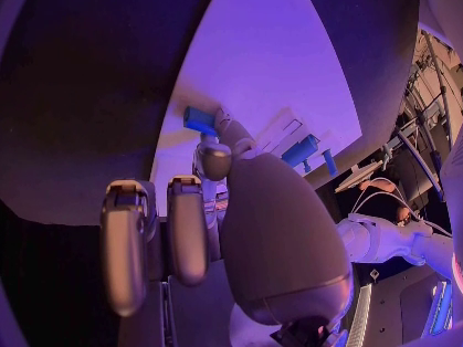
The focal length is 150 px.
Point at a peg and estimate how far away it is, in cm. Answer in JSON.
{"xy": [199, 118], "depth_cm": 11.3}
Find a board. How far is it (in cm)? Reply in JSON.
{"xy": [260, 50], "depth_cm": 9.0}
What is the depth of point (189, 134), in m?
0.132
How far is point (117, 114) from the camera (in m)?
0.089
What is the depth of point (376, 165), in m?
1.230
